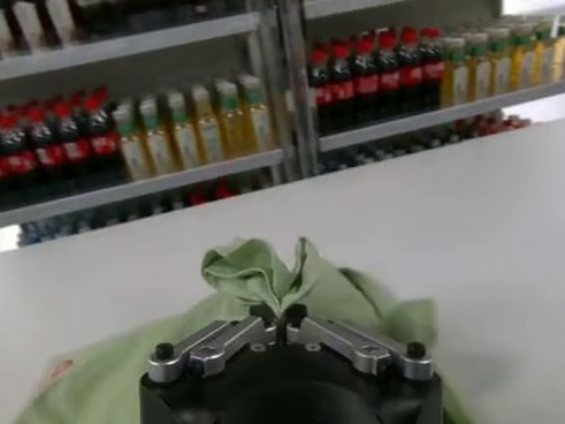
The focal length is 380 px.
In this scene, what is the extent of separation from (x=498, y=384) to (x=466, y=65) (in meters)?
1.14

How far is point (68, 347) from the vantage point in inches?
13.33

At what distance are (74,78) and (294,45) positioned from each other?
2.453ft

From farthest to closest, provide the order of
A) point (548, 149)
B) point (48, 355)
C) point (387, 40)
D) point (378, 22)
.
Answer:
point (378, 22) → point (387, 40) → point (548, 149) → point (48, 355)

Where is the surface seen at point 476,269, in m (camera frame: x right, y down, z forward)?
(0.182, 0.054, 0.368)

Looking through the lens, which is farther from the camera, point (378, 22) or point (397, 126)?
point (378, 22)

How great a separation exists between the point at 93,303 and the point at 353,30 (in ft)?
4.26

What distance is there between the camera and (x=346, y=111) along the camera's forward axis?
1124mm

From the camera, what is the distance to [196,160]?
1.04 m

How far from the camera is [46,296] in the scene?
42.1 centimetres

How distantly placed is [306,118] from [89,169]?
0.59 meters

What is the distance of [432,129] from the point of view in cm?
142.5

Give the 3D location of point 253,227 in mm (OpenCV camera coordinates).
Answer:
(-39, 21, 505)

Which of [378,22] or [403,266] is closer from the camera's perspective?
[403,266]

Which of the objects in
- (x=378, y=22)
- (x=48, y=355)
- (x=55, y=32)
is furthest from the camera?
(x=378, y=22)

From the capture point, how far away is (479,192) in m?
0.50

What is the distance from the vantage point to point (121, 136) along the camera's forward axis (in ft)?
3.23

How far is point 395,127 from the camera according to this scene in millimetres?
1144

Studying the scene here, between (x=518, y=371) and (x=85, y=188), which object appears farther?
(x=85, y=188)

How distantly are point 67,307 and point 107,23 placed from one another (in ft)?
2.63

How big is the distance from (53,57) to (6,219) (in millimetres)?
439

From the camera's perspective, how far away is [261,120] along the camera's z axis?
105.7 centimetres

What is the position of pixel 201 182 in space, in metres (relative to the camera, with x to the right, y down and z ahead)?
(-0.261, -0.094, 1.209)
